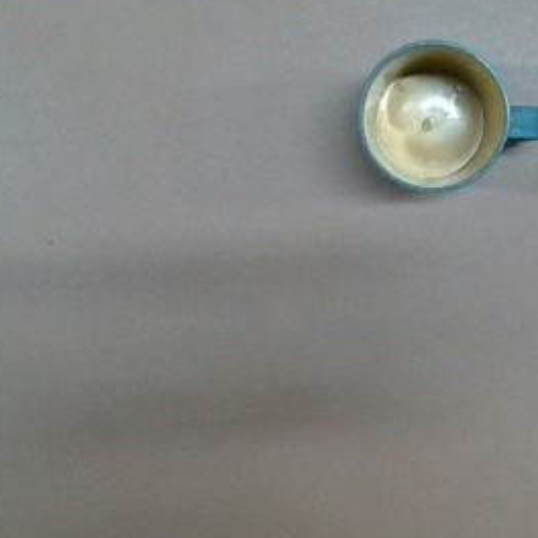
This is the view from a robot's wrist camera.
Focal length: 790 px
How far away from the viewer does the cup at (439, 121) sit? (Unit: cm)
51.0
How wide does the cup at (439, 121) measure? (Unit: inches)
3.5
